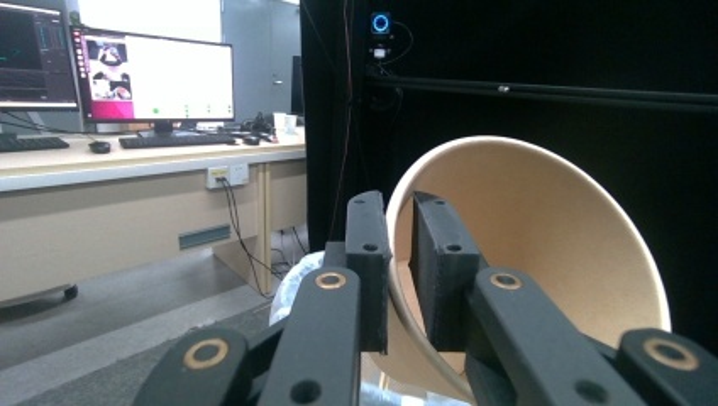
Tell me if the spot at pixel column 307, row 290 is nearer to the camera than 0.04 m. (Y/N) N.
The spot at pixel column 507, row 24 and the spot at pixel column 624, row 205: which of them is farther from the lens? The spot at pixel column 507, row 24.
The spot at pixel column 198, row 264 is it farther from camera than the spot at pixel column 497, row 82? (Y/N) Y.
